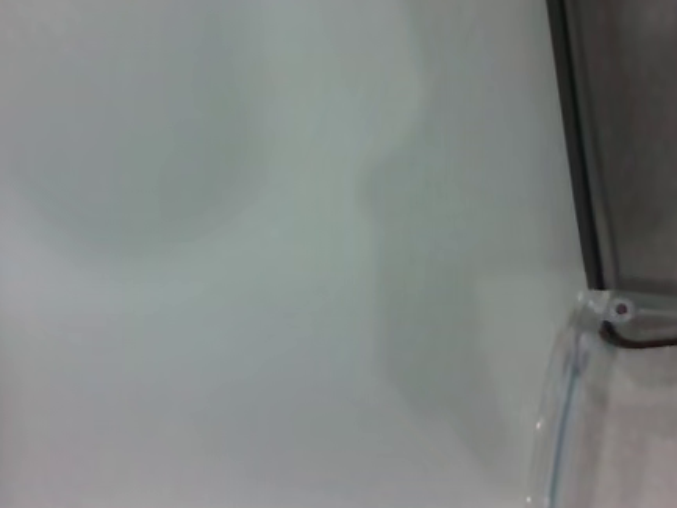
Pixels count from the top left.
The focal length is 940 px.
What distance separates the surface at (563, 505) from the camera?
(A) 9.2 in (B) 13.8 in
A

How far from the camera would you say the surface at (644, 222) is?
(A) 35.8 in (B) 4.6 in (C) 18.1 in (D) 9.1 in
D

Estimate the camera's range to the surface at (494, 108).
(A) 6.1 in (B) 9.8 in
B

